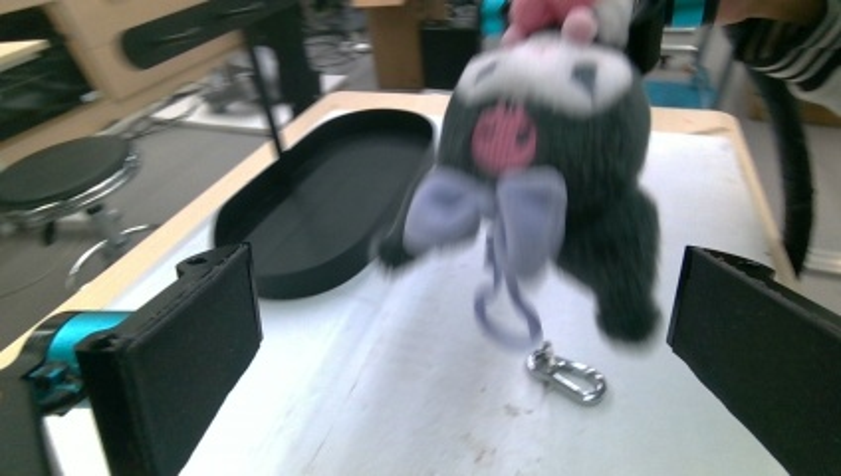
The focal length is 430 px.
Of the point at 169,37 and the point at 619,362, the point at 619,362 is lower.
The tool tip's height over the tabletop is 17 cm.
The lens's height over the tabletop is 25 cm.
